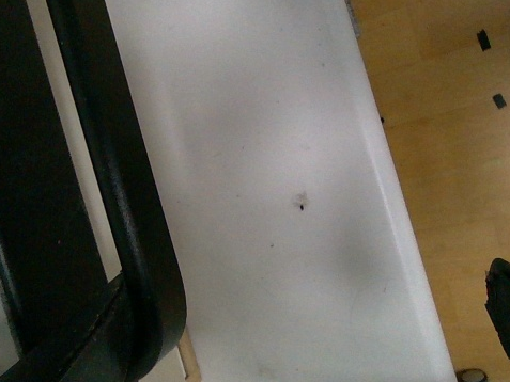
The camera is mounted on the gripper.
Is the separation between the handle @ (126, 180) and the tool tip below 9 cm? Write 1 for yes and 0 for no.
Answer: 1
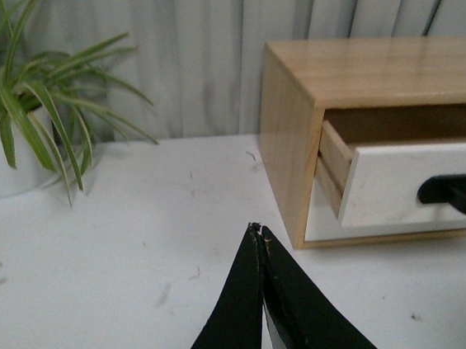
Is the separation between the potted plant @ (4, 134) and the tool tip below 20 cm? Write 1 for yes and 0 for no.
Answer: 0
